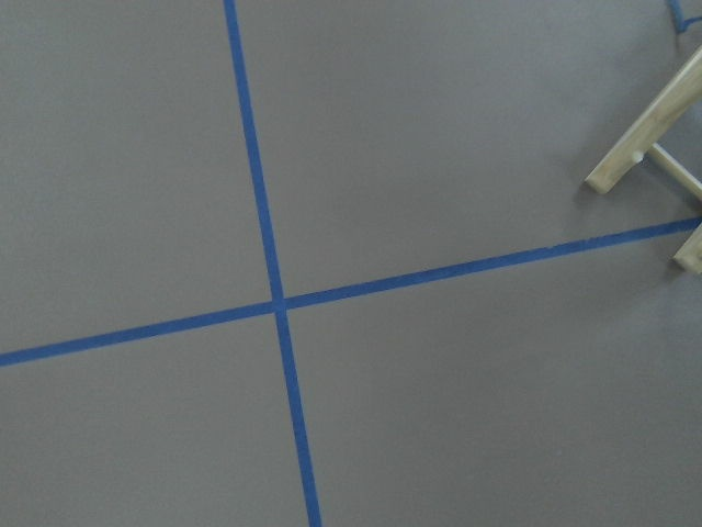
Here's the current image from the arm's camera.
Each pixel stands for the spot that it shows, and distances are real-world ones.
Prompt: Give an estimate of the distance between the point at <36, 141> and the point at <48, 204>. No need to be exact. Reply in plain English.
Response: Looks like 6 cm.

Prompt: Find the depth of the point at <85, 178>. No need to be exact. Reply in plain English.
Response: Its depth is about 44 cm.

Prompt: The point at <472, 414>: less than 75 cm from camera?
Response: yes

